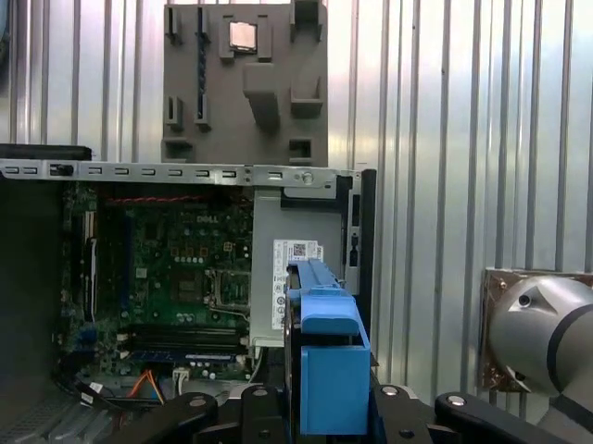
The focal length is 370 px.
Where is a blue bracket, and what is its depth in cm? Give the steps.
Pixel: (334, 370)
Edge pixels: (301, 350), (369, 344)
Apparent size = √((369 - 301)² + (350 - 344)²) = 68 px
Actual size ≈ 2.1 cm
Depth = focal length × actual size / apparent size = 370 × 2.1 / 68 = 11.4 cm
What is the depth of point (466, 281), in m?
0.48
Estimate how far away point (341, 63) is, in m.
0.48
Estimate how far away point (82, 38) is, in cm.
47.2
